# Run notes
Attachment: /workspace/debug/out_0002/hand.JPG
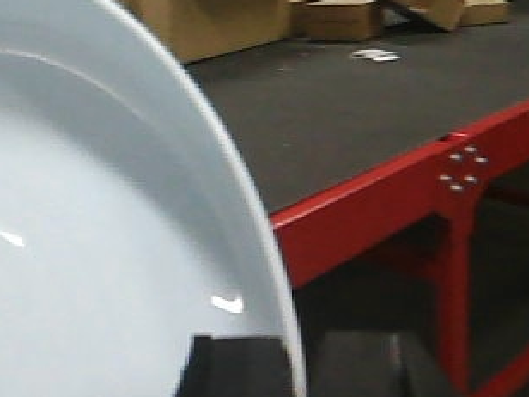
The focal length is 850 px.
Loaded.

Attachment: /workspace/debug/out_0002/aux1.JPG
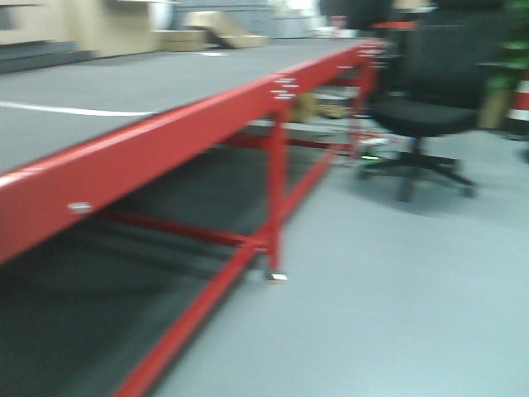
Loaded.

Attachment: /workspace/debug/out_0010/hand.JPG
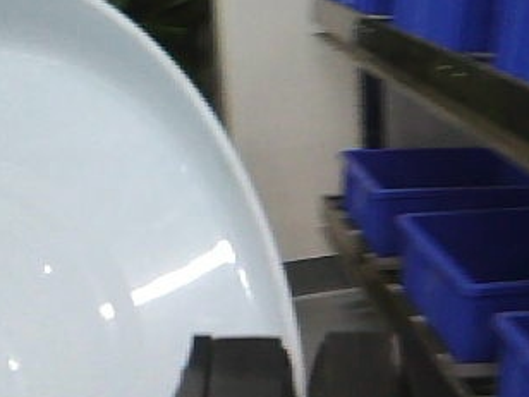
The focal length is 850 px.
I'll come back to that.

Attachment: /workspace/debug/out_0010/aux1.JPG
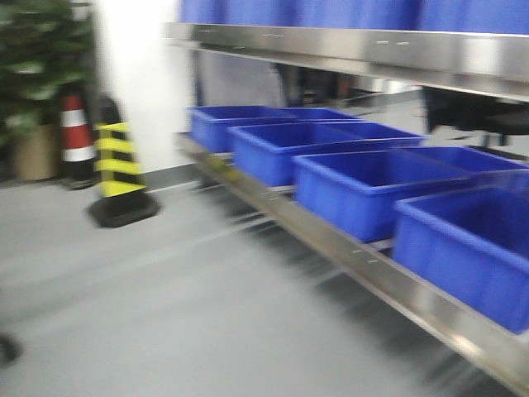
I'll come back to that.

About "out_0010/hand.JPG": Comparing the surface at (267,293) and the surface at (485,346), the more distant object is the surface at (485,346).
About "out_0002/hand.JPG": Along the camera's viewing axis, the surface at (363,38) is 141cm out.
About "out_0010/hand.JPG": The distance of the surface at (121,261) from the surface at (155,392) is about 3cm.
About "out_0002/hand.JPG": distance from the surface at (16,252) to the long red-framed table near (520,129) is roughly 95cm
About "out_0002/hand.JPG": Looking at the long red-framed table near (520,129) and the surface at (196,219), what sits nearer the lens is the surface at (196,219).
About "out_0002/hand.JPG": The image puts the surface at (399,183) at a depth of 101cm.
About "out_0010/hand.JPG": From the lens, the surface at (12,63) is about 20cm away.
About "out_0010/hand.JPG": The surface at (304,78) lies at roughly 229cm from the camera.
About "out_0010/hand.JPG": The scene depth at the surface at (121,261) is 19cm.
